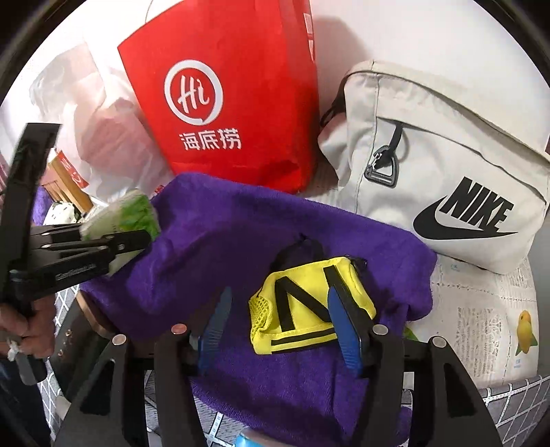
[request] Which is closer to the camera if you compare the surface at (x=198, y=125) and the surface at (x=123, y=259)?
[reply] the surface at (x=123, y=259)
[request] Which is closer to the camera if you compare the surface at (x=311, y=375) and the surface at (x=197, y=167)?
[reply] the surface at (x=311, y=375)
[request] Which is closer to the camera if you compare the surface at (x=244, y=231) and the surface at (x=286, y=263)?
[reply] the surface at (x=286, y=263)
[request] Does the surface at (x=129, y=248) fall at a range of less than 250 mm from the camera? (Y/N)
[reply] Y
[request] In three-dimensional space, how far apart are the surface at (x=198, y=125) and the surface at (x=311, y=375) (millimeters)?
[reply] 287 mm
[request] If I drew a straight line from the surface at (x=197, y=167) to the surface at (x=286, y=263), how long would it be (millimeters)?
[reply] 195 mm
